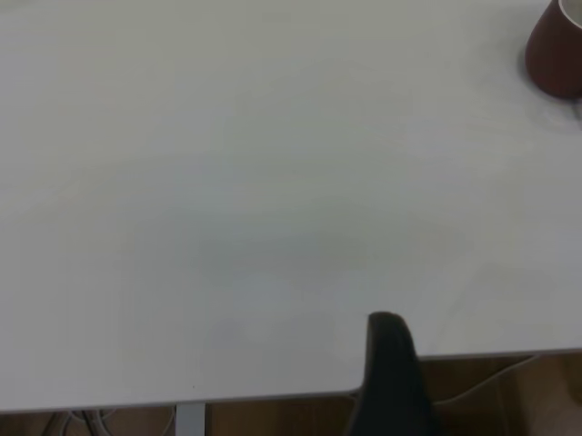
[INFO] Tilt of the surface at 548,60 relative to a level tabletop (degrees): 89°
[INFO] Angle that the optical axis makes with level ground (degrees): 65°
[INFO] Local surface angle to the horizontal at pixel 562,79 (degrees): 88°
